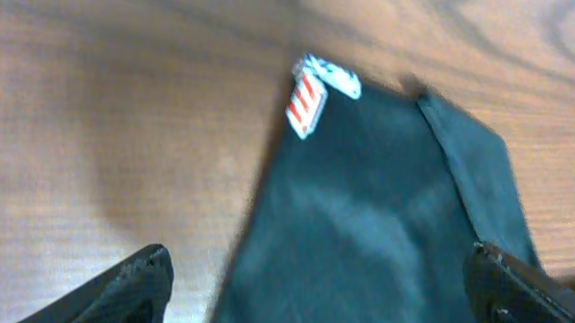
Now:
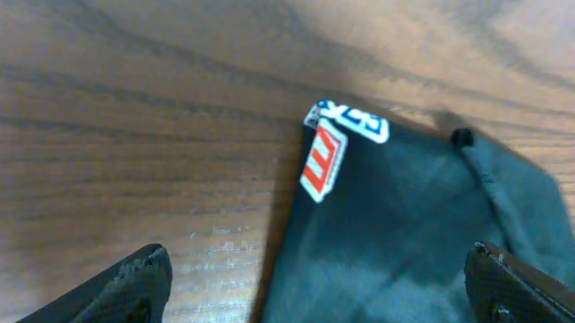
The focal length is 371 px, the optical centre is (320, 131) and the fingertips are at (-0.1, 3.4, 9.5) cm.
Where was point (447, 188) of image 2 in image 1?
[409, 140]
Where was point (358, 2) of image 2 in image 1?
out of view
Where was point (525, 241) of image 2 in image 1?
[472, 188]
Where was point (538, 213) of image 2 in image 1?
[483, 167]
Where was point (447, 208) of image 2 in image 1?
[408, 156]
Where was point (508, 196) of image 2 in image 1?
[459, 150]
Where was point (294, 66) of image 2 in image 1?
[286, 30]
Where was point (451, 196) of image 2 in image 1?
[412, 147]
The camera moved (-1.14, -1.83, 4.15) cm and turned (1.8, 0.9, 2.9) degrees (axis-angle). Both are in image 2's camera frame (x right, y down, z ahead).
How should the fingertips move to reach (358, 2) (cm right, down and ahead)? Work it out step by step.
Match in image 1: out of view, so can't triangulate
Depth ≈ 15.9 cm
Right of the camera = (x - centre x) * depth / focal length = (358 - 320) * 15.9 / 371 = 1.6 cm
Down from the camera = (y - centre y) * depth / focal length = (2 - 131) * 15.9 / 371 = -5.5 cm
Offset = (right, down, depth) - fingertips = (1.6, -5.5, 15.9) - (-0.1, 3.4, 9.5) = (1.7, -8.9, 6.4) cm
Between the fingers? no
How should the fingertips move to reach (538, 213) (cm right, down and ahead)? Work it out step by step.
Match in image 1: (483, 167)
Lens distortion: small
Corrected for the turn = (483, 167) rotated by (-1.8, -0.9, -2.9) degrees = (478, 170)
Disparity in x = 478 - 538 = -60 px
Pixels from centre = 478 - 320 = 158 px
Depth = (focal length * move right - pixels from centre * move ahead) / disparity = (371 * (-1.14) - 158 * 4.15) / (-60) = (-422.94 - 655.7) / (-60) = -1078.64 / (-60) = 18.0 cm
Right of the camera = (x - centre x) * depth / focal length = (538 - 320) * 18.0 / 371 = 10.6 cm
Down from the camera = (y - centre y) * depth / focal length = (213 - 131) * 18.0 / 371 = 4.0 cm
Offset = (right, down, depth) - fingertips = (10.6, 4.0, 18.0) - (-0.1, 3.4, 9.5) = (10.7, 0.6, 8.5) cm
Between the fingers? no
